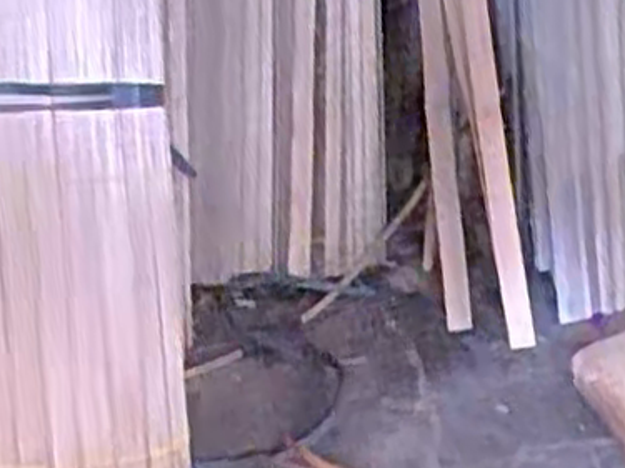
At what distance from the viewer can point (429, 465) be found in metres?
0.876

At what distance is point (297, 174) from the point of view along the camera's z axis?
118.7 cm

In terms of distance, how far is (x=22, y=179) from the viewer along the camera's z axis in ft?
2.592

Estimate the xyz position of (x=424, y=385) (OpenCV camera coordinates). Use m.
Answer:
(0.092, 0.125, 0.959)

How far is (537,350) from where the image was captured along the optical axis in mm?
977

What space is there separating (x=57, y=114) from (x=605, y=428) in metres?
0.463

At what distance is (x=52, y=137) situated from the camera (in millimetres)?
758

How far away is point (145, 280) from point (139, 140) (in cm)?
11.6

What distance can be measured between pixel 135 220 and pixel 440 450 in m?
0.288

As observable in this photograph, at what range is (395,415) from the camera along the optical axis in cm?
92.6

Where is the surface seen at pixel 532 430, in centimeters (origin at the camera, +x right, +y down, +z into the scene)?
(17.1, 15.4, 89.6)

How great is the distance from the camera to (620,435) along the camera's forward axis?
87.2cm

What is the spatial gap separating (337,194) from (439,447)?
0.359m

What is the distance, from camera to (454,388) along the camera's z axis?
0.947m

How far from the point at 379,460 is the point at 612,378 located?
7.80 inches

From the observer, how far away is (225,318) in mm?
1042

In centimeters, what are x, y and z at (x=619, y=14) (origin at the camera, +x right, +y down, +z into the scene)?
(30.2, -21.7, 114.4)
